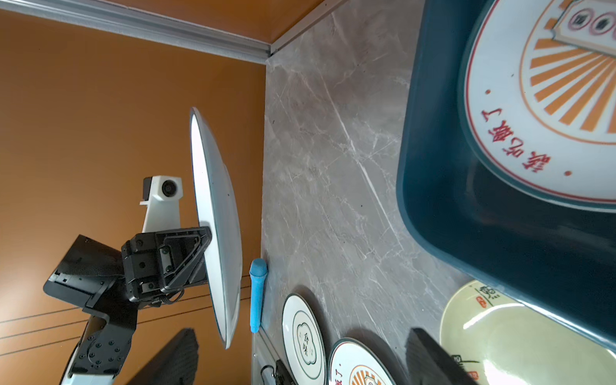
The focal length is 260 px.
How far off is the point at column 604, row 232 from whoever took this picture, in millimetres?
about 178 mm
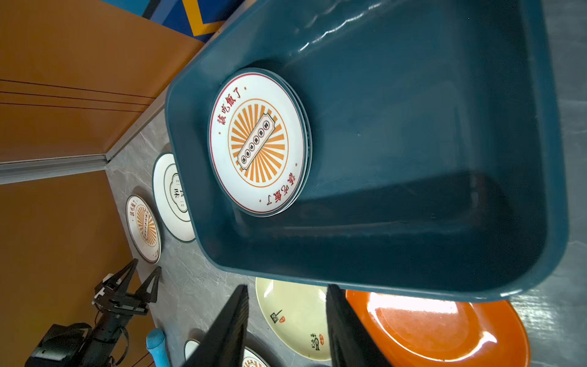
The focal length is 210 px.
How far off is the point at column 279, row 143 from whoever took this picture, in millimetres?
about 253 mm
